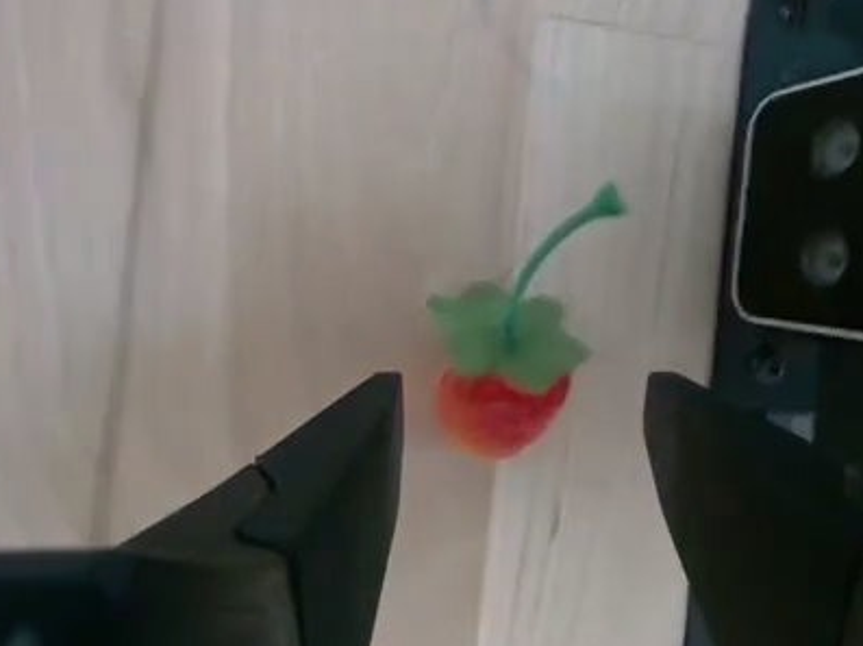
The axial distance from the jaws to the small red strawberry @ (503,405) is 0.5 inches.
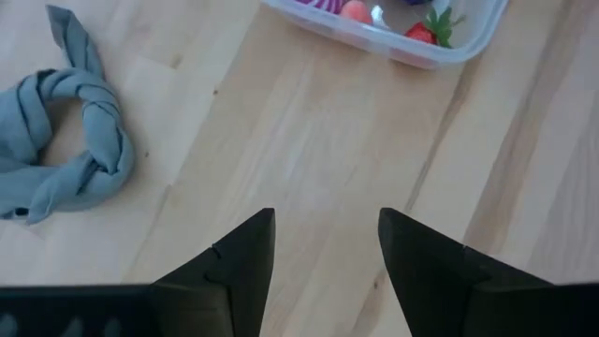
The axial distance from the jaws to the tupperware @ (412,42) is 4.7 inches.
